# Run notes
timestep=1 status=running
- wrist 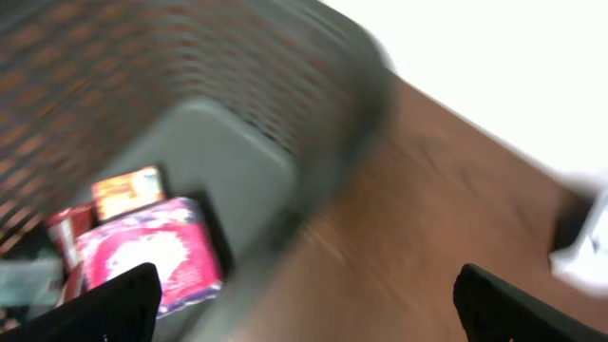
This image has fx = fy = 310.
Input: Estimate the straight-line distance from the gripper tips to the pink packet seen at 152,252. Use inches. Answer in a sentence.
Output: It's 12.2 inches.
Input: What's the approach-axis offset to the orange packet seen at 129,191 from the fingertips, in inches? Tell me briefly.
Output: 10.6 inches in the pointing direction.
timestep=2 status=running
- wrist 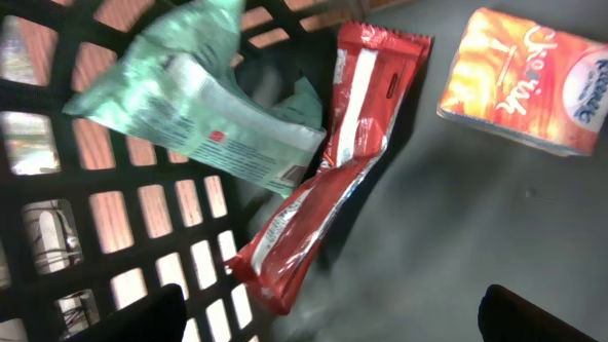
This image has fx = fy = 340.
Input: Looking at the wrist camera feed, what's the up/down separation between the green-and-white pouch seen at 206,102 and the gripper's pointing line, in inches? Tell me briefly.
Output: Estimate: 1.7 inches up.
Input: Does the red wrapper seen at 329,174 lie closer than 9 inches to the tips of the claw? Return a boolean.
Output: True
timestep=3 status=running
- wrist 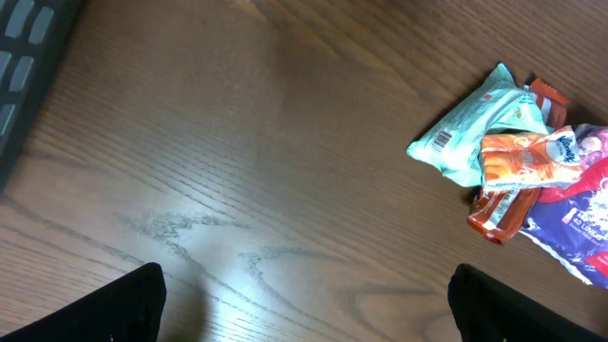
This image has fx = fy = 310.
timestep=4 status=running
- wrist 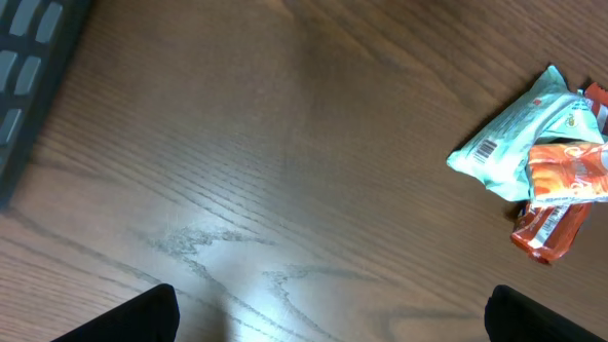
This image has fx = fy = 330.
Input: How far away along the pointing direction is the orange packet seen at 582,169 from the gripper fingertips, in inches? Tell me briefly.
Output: 6.8 inches forward.
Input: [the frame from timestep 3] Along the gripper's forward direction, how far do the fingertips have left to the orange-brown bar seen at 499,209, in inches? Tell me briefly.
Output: 7.3 inches in the pointing direction.
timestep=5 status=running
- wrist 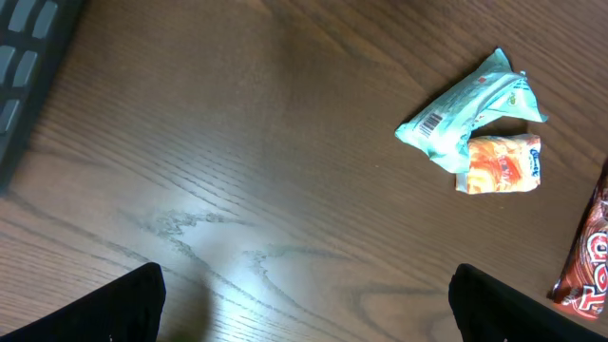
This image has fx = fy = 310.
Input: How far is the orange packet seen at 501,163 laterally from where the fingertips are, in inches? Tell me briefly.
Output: Around 7.3 inches to the right.
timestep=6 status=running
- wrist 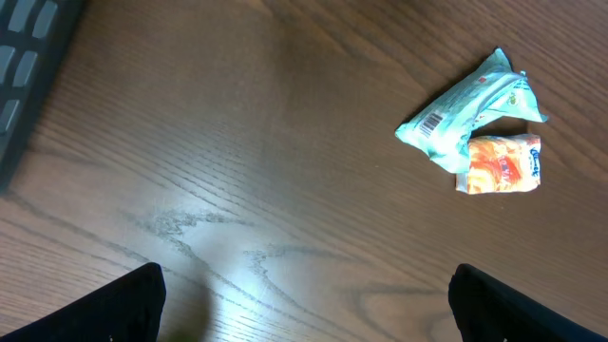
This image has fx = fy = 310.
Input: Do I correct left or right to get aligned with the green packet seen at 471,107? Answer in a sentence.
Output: The answer is right.
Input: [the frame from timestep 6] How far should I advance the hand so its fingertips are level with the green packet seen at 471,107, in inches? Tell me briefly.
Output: 7.6 inches.
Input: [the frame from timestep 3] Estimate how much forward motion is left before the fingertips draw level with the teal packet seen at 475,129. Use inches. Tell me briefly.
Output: About 7.6 inches.
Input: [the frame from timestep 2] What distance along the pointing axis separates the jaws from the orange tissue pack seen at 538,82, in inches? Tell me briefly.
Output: 3.5 inches from the fingertips.
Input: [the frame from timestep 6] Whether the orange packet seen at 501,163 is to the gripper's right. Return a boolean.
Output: True
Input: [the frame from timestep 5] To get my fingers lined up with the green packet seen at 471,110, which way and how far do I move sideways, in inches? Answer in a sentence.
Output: I'd say 5.6 inches to the right.
